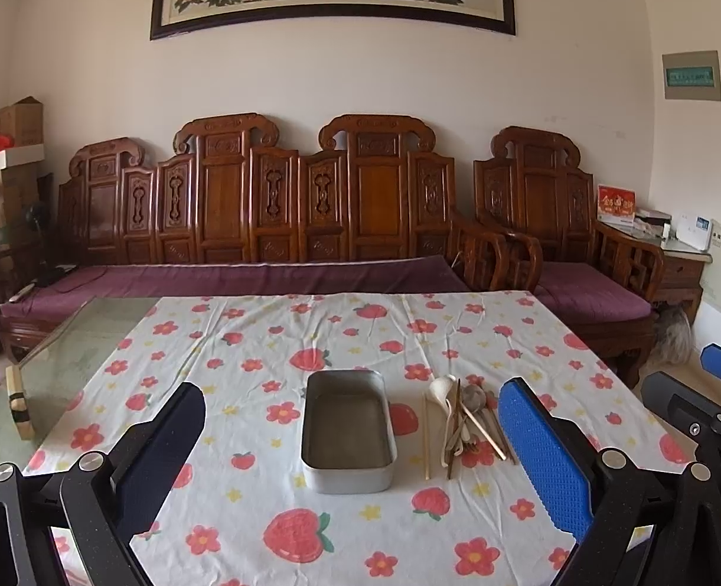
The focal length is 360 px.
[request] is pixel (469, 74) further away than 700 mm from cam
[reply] yes
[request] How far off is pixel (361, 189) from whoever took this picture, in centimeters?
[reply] 154.1 cm
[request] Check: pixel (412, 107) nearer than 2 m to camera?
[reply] yes
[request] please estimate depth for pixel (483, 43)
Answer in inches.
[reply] 53.6 in
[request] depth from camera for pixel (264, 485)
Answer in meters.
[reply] 0.422 m
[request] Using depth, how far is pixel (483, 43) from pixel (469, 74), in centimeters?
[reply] 19.5 cm
